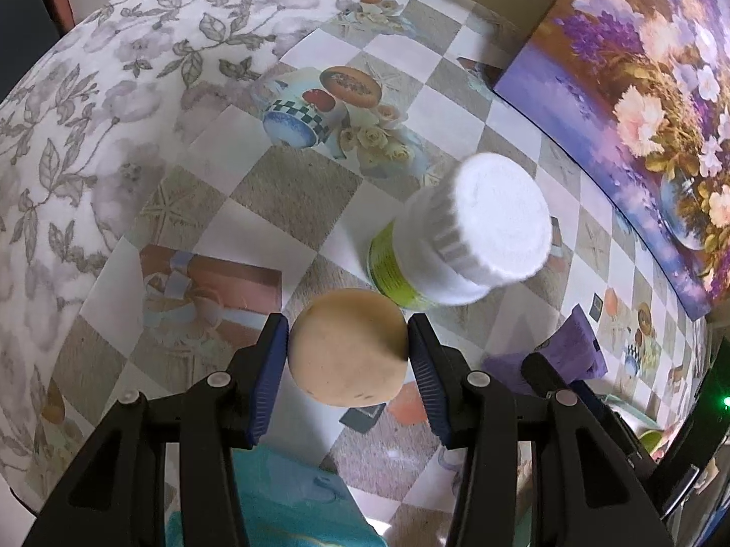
The width of the tan ball at x=347, y=352 is 45 mm.
A string stretched from the tan ball at x=347, y=352 to the purple pouch at x=571, y=349 would measure 173 mm.
The tan ball at x=347, y=352 is at a depth of 107 mm.
